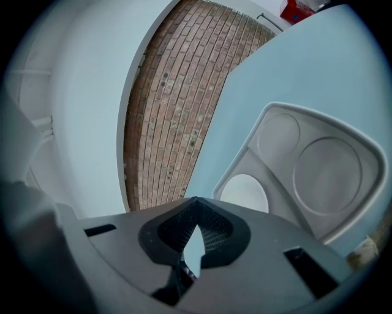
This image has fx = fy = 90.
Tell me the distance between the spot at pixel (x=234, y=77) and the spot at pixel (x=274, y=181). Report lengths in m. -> 0.643 m
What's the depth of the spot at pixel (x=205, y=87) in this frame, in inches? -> 25.3 in
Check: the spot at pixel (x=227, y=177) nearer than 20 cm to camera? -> no
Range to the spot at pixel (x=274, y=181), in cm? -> 13.2 cm
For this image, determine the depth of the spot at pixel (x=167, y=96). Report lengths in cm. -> 65.2 cm
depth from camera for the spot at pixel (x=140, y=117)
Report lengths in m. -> 0.695 m
